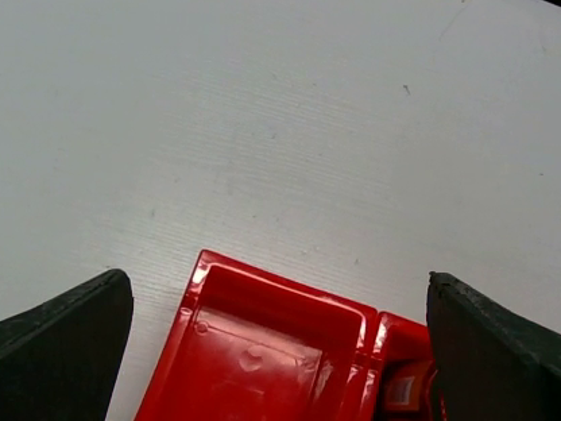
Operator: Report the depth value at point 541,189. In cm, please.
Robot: 48.8
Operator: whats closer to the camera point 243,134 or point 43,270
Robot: point 43,270
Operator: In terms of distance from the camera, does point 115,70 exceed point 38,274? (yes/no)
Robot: yes
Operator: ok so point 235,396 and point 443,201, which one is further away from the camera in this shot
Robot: point 443,201
